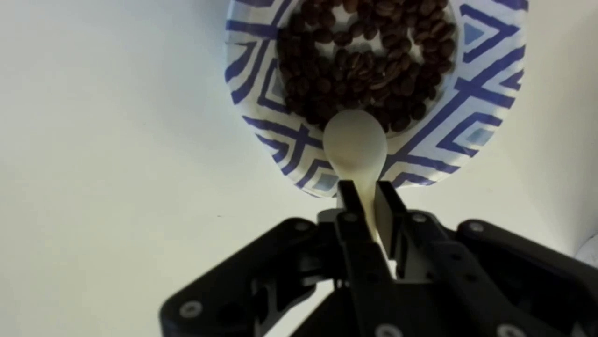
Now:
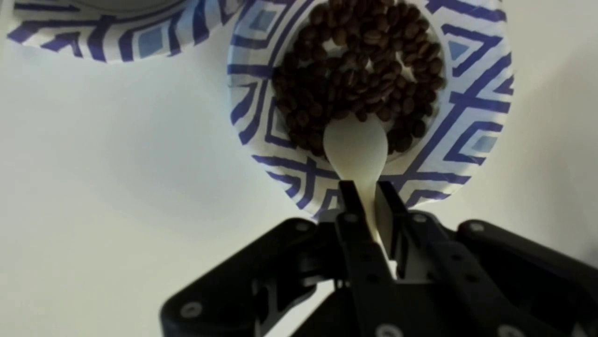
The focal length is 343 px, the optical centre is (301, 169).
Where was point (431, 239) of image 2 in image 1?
on the gripper
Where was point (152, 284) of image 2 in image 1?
[169, 195]
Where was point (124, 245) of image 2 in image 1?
[143, 153]
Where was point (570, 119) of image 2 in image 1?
out of view
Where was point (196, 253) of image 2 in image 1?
[213, 167]
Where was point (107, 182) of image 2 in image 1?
[125, 85]
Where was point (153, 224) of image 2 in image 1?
[171, 134]
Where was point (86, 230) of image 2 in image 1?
[105, 135]
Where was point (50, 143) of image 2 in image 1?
[68, 39]
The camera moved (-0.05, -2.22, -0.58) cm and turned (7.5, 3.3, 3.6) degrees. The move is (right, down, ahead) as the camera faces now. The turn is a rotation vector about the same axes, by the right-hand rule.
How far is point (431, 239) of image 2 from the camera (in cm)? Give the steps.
Match in image 1: it moves with the camera, so can't triangulate
Depth by eye ≈ 11.0 cm
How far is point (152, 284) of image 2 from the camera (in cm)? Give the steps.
Match in image 1: (169, 195)
Lens distortion: small
Corrected for the turn = (169, 195) rotated by (-7.5, -3.3, -3.6) degrees = (146, 251)
Parallax in y = 251 - 284 = -33 px
Pixels from centre = 251 - 169 = 82 px
Depth = (focal length · move down - pixels from centre · move ahead) / parallax = (343 · (-2.22) - 82 · (-0.58)) / (-33) = (-761.46 - (-47.56)) / (-33) = -713.9 / (-33) = 21.6 cm
